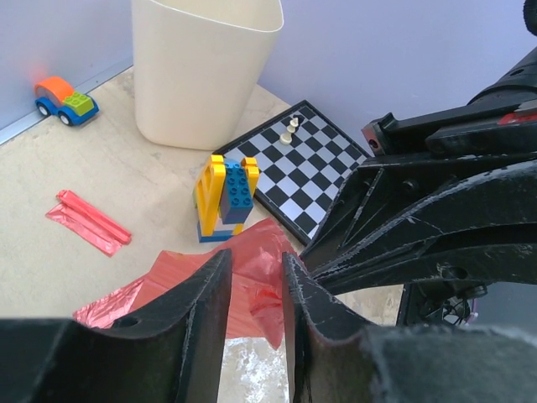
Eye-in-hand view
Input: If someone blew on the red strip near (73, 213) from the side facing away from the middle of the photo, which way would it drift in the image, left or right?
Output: Right.
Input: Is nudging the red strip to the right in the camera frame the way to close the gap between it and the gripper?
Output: Yes.
